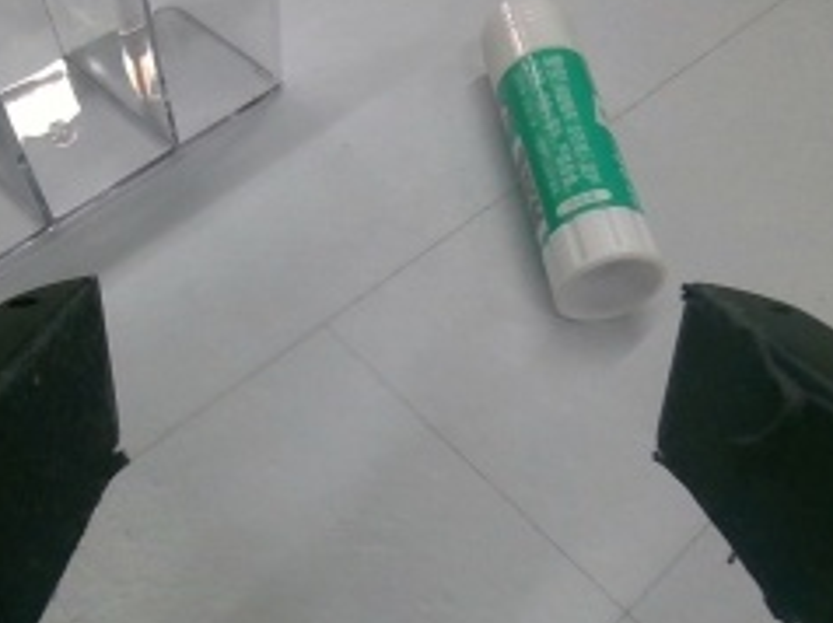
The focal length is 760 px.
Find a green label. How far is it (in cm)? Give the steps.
Pixel: (565, 145)
Endpoints: (517, 153), (603, 124)
Size in the image = √((603 - 517)² + (153 - 124)²) = 91 px
Actual size ≈ 2.1 cm
Distance from the camera = focal length · actual size / size in the image = 760 · 2.1 / 91 = 17.5 cm
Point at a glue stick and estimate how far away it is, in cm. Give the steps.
Pixel: (603, 267)
Endpoints: (518, 171), (611, 140)
Size in the image = √((611 - 518)² + (171 - 140)²) = 98 px
Actual size ≈ 2.3 cm
Distance from the camera = focal length · actual size / size in the image = 760 · 2.3 / 98 = 17.8 cm
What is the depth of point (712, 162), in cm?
21.3
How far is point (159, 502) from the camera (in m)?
0.16
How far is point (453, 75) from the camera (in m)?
0.23
